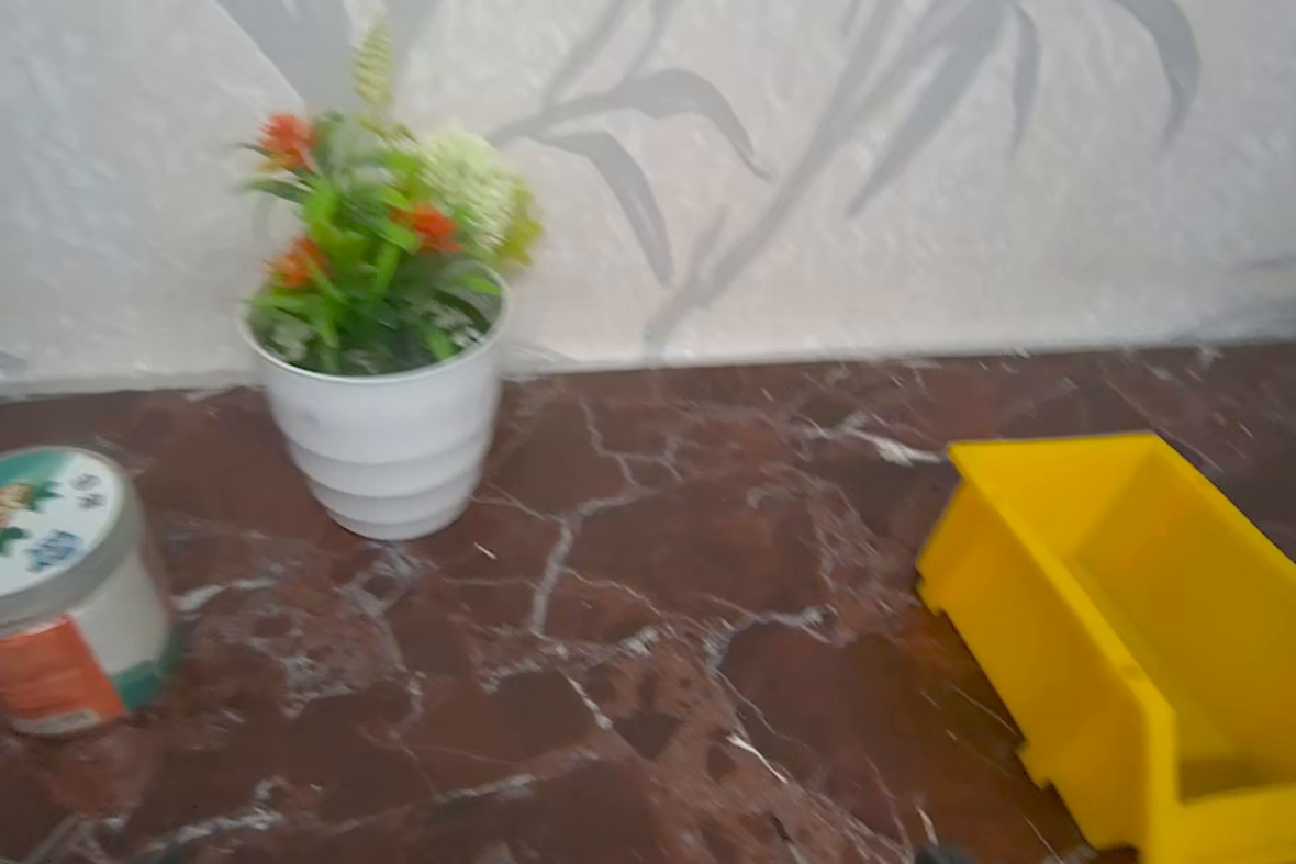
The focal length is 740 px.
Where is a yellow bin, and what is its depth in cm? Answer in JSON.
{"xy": [1222, 715], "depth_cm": 34.6}
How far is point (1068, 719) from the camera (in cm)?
31.0
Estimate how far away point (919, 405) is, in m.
0.523
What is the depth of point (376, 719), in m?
0.331
